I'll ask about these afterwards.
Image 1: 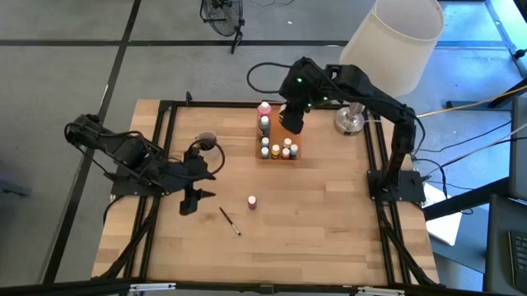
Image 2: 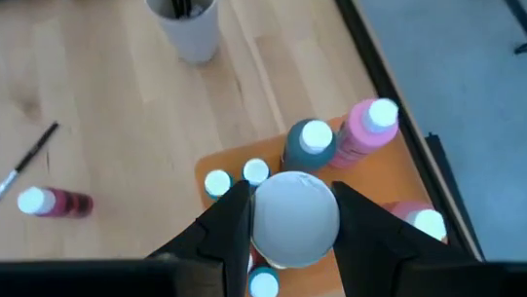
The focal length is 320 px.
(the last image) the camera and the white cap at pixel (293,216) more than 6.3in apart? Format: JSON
{"answer": false}
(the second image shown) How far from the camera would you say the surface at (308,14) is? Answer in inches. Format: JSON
{"answer_in": 19.9}
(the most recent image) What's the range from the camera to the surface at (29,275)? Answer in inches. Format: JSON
{"answer_in": 1.3}
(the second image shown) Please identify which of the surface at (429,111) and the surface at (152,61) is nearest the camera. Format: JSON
{"answer": "surface at (152,61)"}
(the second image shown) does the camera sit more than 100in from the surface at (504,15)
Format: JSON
{"answer": false}
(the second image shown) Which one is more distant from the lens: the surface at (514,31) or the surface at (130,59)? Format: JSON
{"answer": "surface at (514,31)"}
